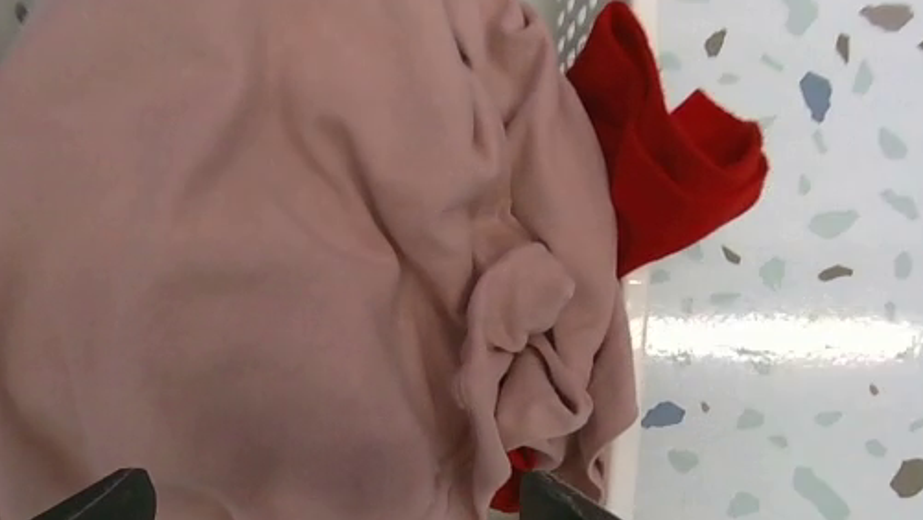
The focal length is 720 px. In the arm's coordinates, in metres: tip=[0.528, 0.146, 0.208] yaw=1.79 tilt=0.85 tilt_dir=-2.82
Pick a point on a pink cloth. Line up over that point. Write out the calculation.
Pink cloth: pixel (260, 236)
Spot straight below the gripper: (366, 451)
Error right in the picture: about -0.028 m
Error up in the picture: about 0.058 m
Picture right, in the arm's axes = (cos(yaw), sin(yaw)) = (cos(1.79), sin(1.79)) = (-0.217, 0.976)
Picture up, in the arm's axes = (-sin(yaw), cos(yaw)) = (-0.976, -0.217)
Move = error right * picture right + error up * picture up = -0.028 * (-0.217, 0.976) + 0.058 * (-0.976, -0.217) = (-0.051, -0.040) m
Target = tip + move = (0.528, 0.146) + (-0.051, -0.040) = (0.477, 0.106) m
Distance to move = sqrt((-0.051)^2 + (-0.040)^2) = 0.065 m
Already lined up (within 0.02 m)? 0.065 >= 0.02, so no
